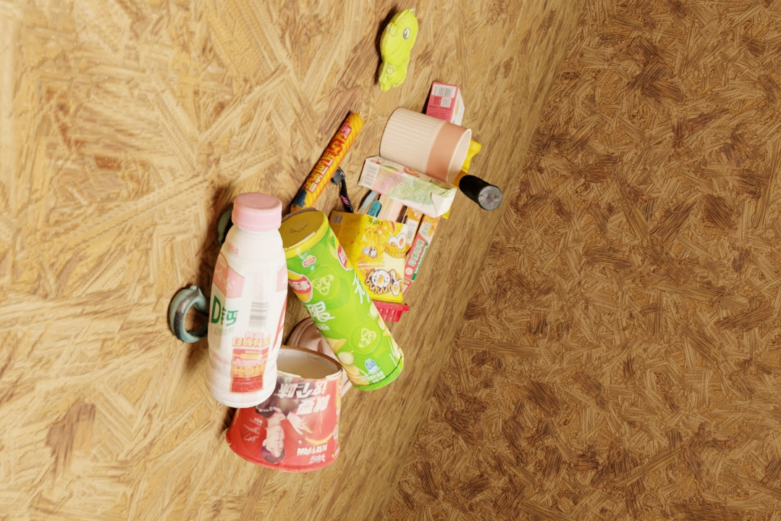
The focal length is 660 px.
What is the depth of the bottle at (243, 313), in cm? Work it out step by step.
Opposite edges: (259, 193), (238, 408)
Real span across the view ≈ 19.3 cm
Span in the image = √((259 - 238)² + (408 - 193)²) = 216 px
Depth = focal length · real span / span in the image = 660 · 19.3 / 216 = 59.0 cm
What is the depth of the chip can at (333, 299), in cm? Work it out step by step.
Opposite edges: (287, 214), (383, 386)
Real span across the view ≈ 21.5 cm
Span in the image = √((383 - 287)² + (386 - 214)²) = 197 px
Depth = focal length · real span / span in the image = 660 · 21.5 / 197 = 72.0 cm
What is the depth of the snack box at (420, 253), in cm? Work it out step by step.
Opposite edges: (433, 217), (403, 293)
Real span across the view ≈ 13.5 cm
Span in the image = √((433 - 403)² + (293 - 217)²) = 82 px
Depth = focal length · real span / span in the image = 660 · 13.5 / 82 = 108.7 cm
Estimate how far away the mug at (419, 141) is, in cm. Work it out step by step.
Opposite edges: (383, 131), (465, 158)
Real span across the view ≈ 12.3 cm
Span in the image = √((465 - 383)² + (158 - 131)²) = 86 px
Depth = focal length · real span / span in the image = 660 · 12.3 / 86 = 94.4 cm
